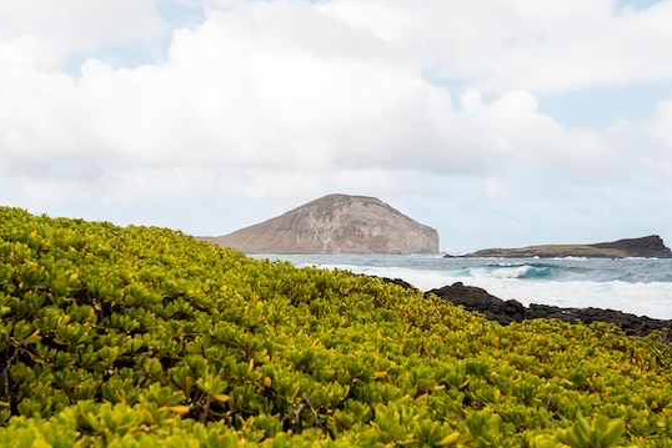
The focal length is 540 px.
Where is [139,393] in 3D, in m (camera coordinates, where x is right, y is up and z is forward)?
(-1.31, -1.14, 3.60)

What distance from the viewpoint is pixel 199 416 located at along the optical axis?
3800 millimetres

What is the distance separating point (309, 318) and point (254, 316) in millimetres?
1295

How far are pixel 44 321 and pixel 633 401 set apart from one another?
5.52m

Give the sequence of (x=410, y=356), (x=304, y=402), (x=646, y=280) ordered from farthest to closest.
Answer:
(x=646, y=280) → (x=410, y=356) → (x=304, y=402)

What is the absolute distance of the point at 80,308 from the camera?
4.58 meters

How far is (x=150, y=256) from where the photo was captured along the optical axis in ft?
24.1

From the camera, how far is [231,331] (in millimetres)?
4590

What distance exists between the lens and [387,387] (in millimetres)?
4086

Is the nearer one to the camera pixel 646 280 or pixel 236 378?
pixel 236 378

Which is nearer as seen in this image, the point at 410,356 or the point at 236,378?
the point at 236,378

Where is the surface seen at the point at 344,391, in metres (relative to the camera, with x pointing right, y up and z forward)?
(0.06, -1.21, 3.87)

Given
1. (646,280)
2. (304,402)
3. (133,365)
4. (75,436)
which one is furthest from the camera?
(646,280)

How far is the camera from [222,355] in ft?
14.2

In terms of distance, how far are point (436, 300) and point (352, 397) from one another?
574cm

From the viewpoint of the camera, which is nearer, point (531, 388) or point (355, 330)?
point (531, 388)

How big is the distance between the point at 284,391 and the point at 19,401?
6.06ft

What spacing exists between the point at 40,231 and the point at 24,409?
334cm

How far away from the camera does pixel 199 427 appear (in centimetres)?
248

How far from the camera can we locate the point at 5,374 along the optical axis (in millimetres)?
3769

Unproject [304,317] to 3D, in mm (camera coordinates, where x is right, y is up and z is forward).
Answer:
(-398, -1178, 6762)

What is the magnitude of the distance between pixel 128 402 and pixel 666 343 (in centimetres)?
1153

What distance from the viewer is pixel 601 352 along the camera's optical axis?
8487 millimetres
